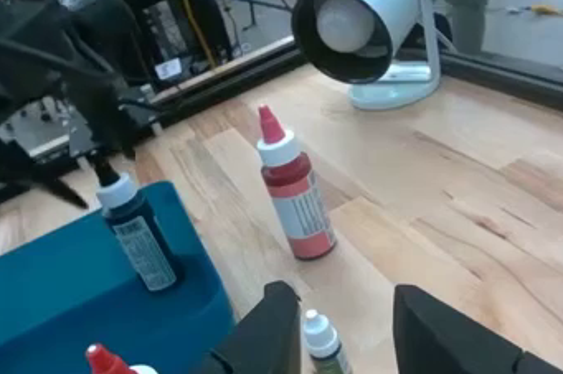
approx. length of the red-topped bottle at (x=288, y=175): 4.7 inches
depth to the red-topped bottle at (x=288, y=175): 14.2 inches
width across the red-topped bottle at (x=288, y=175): 1.3 inches
